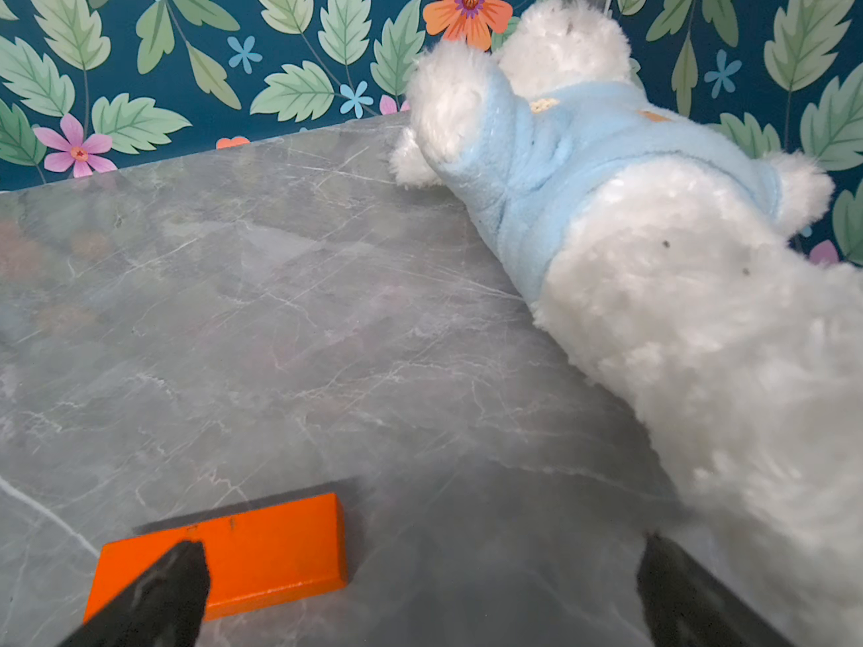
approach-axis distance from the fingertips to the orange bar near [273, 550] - 47 millimetres
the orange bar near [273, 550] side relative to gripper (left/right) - left
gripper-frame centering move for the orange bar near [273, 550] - left by 50 millimetres, down by 59 millimetres
